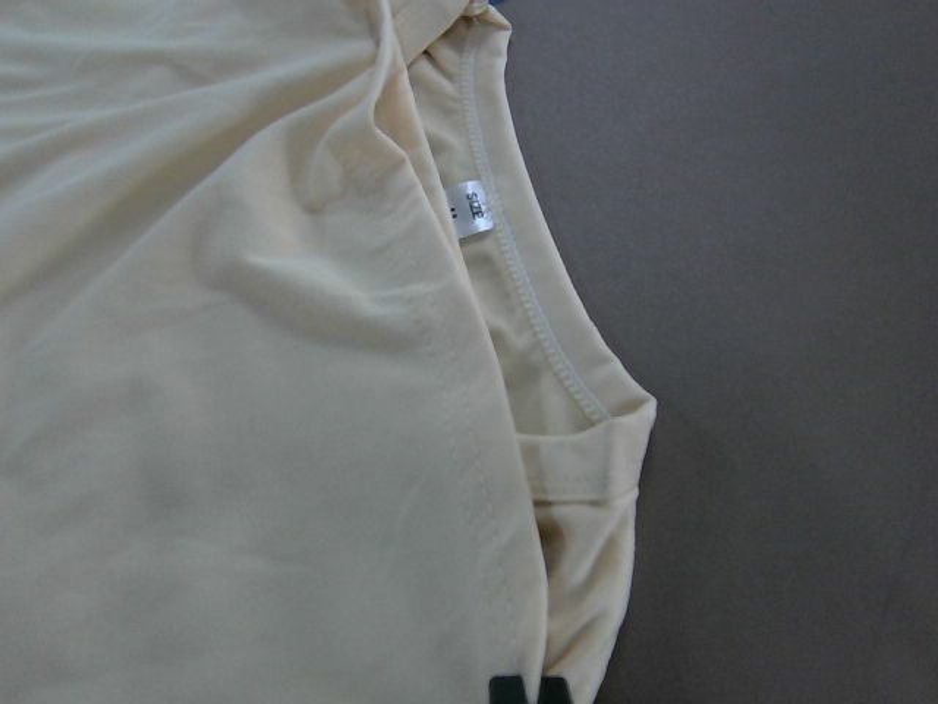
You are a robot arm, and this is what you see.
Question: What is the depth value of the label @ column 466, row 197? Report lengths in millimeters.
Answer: Approximately 221 mm

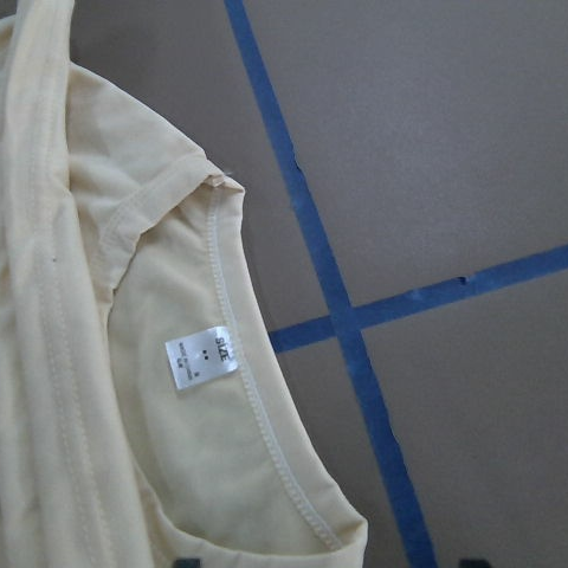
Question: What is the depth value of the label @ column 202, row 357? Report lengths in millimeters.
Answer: Approximately 218 mm

